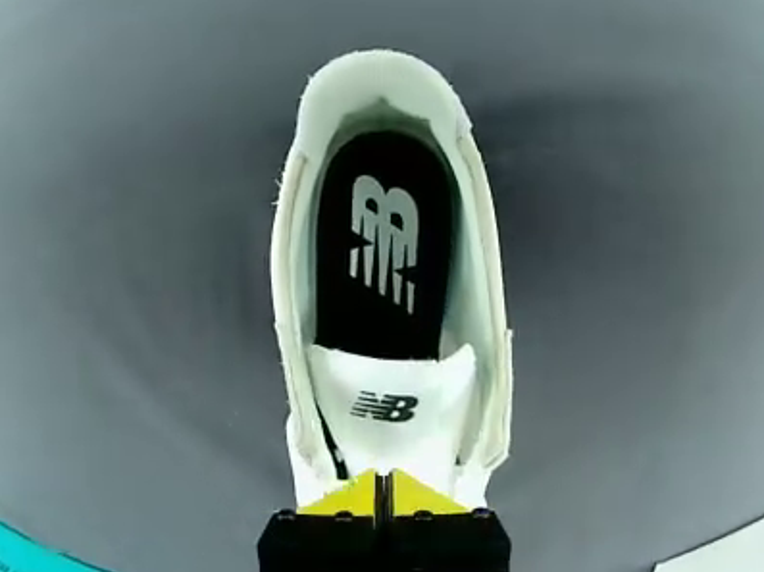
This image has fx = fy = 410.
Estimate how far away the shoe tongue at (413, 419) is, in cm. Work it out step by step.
Actual size ≈ 4.7 cm
Edges: (324, 419), (464, 419)
Size in the image = 464 - 324 = 140 px
Distance from the camera = focal length * actual size / size in the image = 410 * 4.7 / 140 = 13.8 cm
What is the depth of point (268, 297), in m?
0.220
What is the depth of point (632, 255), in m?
0.208
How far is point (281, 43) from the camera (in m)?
0.194
